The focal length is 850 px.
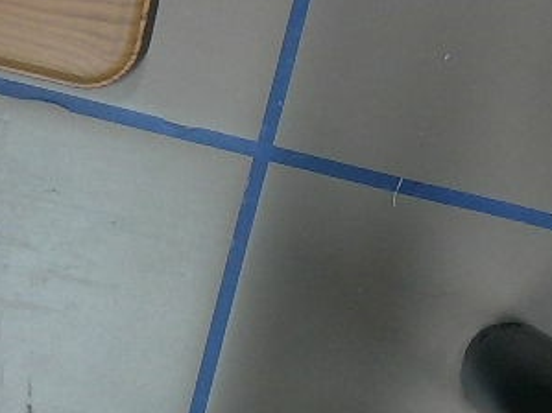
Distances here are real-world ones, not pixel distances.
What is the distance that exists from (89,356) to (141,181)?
11.5 centimetres

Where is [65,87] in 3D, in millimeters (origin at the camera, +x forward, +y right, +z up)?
(517, -128, 72)

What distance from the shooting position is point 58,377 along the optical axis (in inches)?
21.08

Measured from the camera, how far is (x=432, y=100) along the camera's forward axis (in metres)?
0.53

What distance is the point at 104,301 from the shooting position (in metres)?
0.53

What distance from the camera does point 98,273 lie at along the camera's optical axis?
530 millimetres

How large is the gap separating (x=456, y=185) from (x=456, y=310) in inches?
3.15

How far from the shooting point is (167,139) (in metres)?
0.52

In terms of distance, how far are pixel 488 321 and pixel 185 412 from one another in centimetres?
20.1

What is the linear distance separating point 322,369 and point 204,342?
0.08 metres

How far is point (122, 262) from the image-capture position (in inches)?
20.88

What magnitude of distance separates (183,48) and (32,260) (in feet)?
0.53

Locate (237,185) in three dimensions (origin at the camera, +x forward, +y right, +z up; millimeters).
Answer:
(529, -24, 13)

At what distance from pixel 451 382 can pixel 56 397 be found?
9.89 inches

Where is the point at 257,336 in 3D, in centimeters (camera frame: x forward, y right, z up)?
(54.0, -1.2, -8.2)

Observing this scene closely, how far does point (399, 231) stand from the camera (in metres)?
0.54

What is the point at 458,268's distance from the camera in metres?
0.54

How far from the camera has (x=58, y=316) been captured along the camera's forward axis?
0.53 metres
